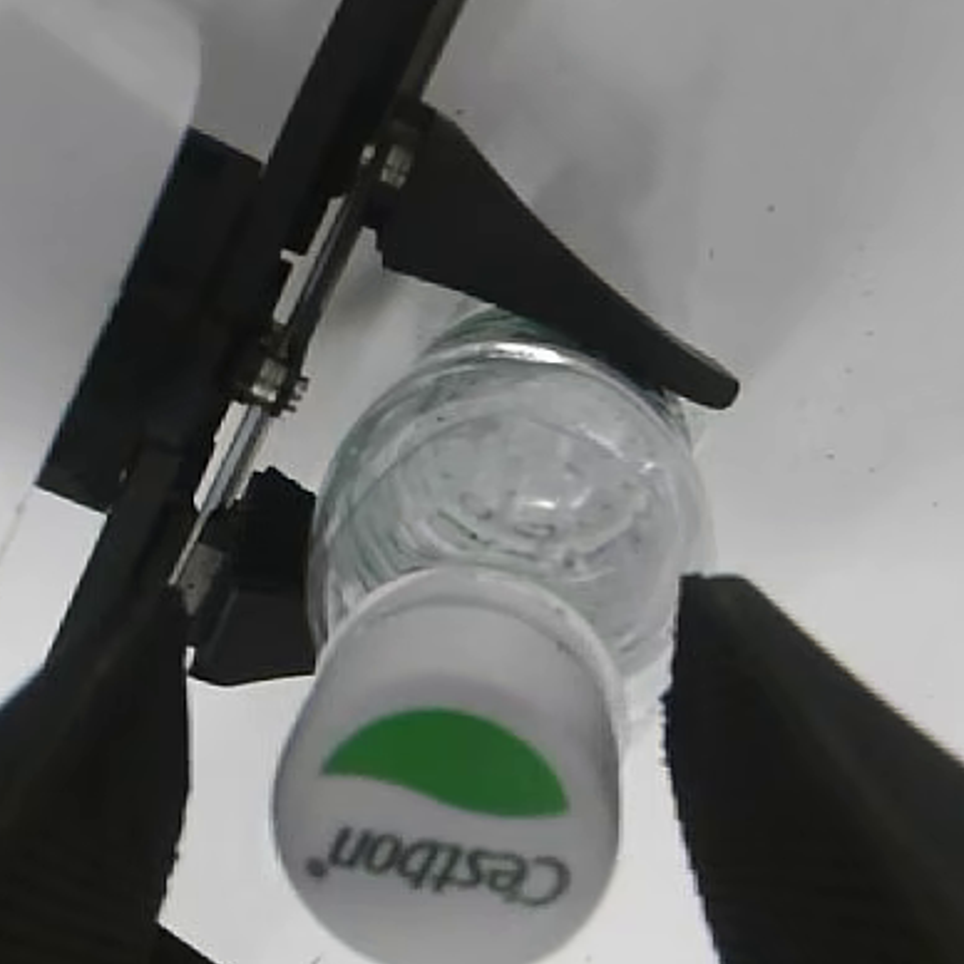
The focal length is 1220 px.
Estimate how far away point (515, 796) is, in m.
0.103
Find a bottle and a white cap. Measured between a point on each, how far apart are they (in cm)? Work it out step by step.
Bottle: at (505, 537), depth ≈ 15.7 cm
White cap: at (445, 808), depth ≈ 10.4 cm
Gap in the image plane ≈ 1.9 cm
Depth gap = 15.7 − 10.4 = 5.3 cm
Distance = √(gap in the image plane² + depth gap²) = √(1.9² + 5.3²) = 5.6 cm
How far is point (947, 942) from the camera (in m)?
0.064
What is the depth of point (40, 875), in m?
0.081
